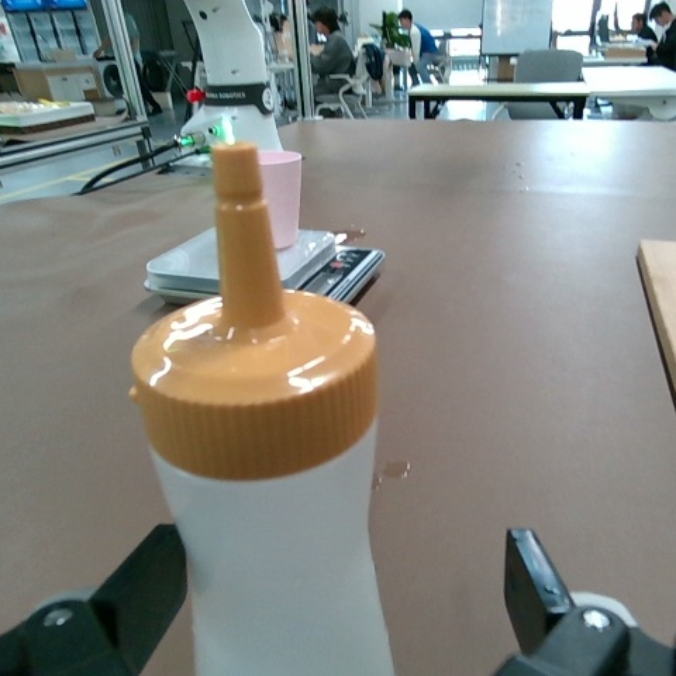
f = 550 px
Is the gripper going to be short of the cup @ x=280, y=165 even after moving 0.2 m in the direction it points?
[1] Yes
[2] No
1
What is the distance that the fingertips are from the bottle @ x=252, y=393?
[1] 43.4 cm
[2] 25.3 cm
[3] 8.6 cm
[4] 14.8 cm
3
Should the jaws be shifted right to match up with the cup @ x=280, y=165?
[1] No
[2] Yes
1
